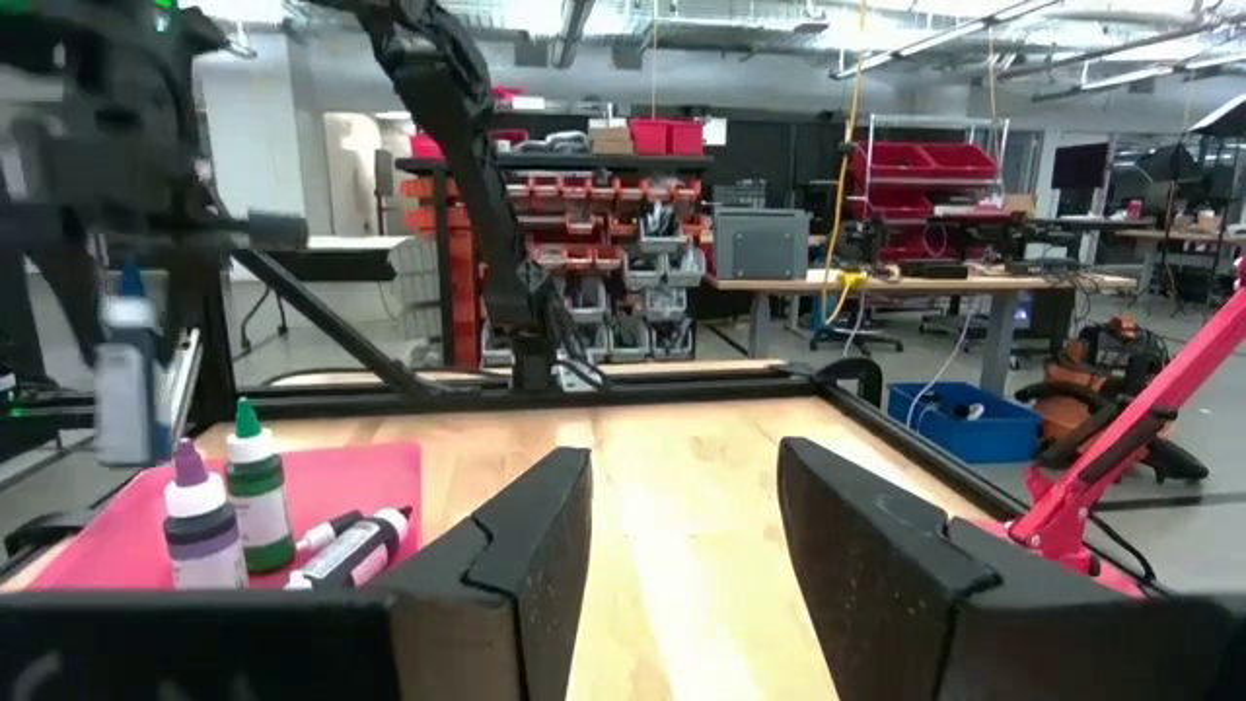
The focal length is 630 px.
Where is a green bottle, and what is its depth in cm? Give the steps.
Pixel: (254, 470)
Opposite edges: (242, 397), (269, 571)
Size in the image = sqrt((269 - 242)**2 + (571 - 397)**2) = 176 px
Physical size ~ 12.0 cm
Distance from the camera = focal length * physical size / size in the image = 630 * 12.0 / 176 = 43.0 cm
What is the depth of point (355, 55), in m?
4.453
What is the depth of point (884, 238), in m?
2.717
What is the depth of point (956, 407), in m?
2.511
